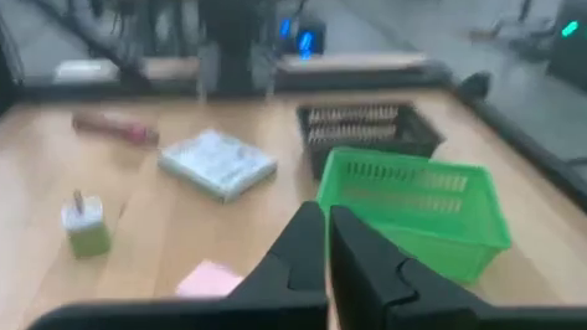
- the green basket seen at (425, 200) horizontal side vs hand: Right.
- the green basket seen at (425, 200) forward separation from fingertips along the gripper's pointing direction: 0.273 m.
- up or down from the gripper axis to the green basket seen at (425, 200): Down.
